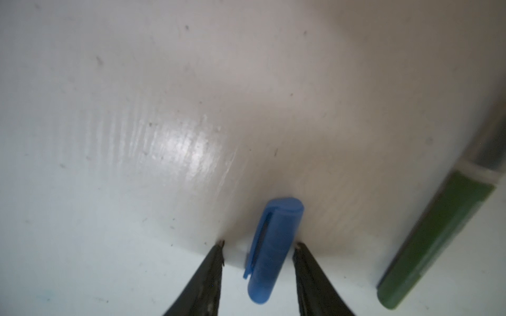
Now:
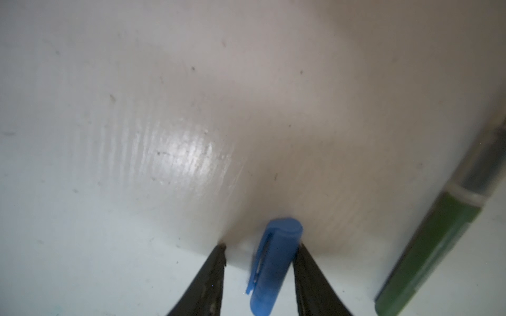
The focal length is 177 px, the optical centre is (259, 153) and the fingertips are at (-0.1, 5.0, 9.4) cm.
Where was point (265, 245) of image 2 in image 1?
[264, 225]
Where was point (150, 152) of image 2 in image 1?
[142, 122]
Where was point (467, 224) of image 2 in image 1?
[479, 203]
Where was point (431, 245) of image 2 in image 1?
[438, 228]
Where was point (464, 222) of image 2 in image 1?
[476, 201]
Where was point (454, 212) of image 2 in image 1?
[466, 191]
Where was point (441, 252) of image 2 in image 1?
[449, 234]
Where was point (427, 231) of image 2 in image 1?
[435, 212]
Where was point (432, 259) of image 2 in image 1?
[439, 242]
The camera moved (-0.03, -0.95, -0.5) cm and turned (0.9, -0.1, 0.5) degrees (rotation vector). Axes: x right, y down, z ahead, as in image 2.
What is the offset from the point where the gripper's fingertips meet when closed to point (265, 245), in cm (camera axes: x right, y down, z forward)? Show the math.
Match in image 1: (264, 225)
Lens distortion: small, but non-square pixels can throw off triangulation
Depth ≈ 9.2 cm
Right of the camera ≈ 0.3 cm
Down from the camera ≈ 4.5 cm
From the fingertips = (right, down, depth) - fingertips = (0.3, 4.5, 9.2) - (-0.1, 5.0, 9.4) = (0.4, -0.5, -0.2) cm
If I closed now, would that point be between the fingertips? yes
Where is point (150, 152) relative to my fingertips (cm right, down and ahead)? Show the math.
Match in image 1: (142, 122)
Lens distortion: small
With the camera's turn undone = (142, 122) rotated by (-0.9, 0.1, -0.5) degrees = (142, 126)
Parallax in y = 126 - 152 = -26 px
Pixels from centre = 126 - 153 = -27 px
Depth = (focal length × move down - pixels from centre × move ahead) / parallax = (177 × (-0.95) - (-27) × (-0.5)) / (-26) = (-168.15 - 13.5) / (-26) = -181.65 / (-26) = 7.0 cm
Right of the camera = (x - centre x) × depth / focal length = (150 - 259) × 7.0 / 177 = -4.3 cm
Down from the camera = (y - centre y) × depth / focal length = (152 - 153) × 7.0 / 177 = 0.0 cm
From the fingertips = (right, down, depth) - fingertips = (-4.3, 0.0, 7.0) - (-0.1, 5.0, 9.4) = (-4.2, -5.0, -2.4) cm
If I closed now, would that point be between the fingertips? no
